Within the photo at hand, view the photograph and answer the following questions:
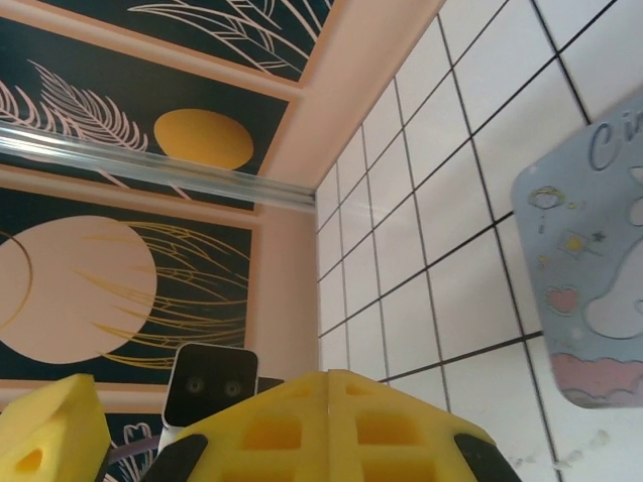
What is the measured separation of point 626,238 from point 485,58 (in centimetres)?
28.3

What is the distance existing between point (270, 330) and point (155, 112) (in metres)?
0.427

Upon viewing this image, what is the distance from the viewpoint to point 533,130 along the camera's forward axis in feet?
1.057

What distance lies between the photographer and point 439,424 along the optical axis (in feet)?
0.214

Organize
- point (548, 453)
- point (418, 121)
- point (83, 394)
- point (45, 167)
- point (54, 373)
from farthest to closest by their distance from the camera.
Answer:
point (45, 167), point (54, 373), point (418, 121), point (548, 453), point (83, 394)

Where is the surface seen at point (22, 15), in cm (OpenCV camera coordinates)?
(-38.8, -29.3, 51.7)

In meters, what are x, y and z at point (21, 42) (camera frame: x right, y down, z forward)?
(-0.415, -0.275, 0.550)

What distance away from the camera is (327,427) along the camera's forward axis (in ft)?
0.213

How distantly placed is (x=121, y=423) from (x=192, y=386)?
0.499 metres

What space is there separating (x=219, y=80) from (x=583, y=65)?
0.494 meters

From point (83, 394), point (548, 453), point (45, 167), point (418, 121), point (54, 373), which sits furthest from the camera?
point (45, 167)

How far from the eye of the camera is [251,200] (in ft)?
2.730

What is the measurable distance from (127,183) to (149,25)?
313mm

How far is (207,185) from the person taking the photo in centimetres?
79.7

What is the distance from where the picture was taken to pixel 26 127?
2.247 ft

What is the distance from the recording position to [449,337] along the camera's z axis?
37.7 cm

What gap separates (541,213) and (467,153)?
7.65 inches

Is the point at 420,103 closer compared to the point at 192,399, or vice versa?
the point at 192,399

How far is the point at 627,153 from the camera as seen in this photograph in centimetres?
17.7

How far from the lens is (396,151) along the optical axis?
1.737 ft

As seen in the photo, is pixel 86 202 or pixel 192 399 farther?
pixel 86 202

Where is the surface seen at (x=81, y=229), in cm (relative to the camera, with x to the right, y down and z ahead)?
(-41.5, -2.0, 68.3)

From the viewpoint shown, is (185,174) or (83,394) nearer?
(83,394)
